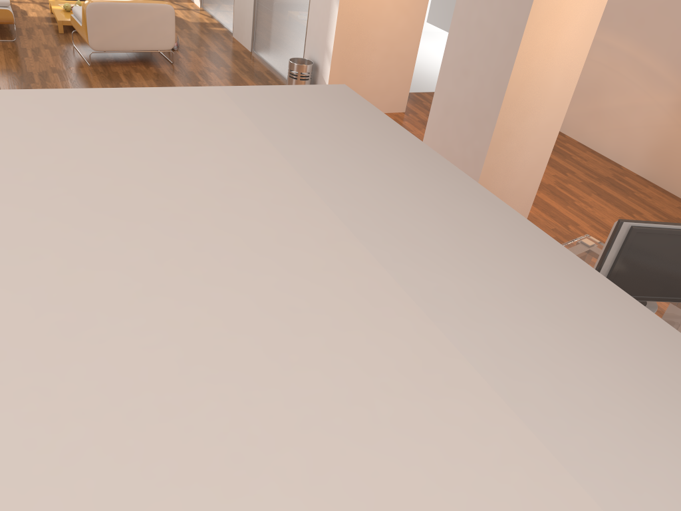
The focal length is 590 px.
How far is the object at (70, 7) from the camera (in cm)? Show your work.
Edge pixels: (62, 6), (81, 5)
Physical size: about 23.7 cm
Apparent size = sqrt((81 - 62)^2 + (6 - 5)^2) = 19 px
Distance = focal length * physical size / apparent size = 590 * 23.7 / 19 = 735.9 cm
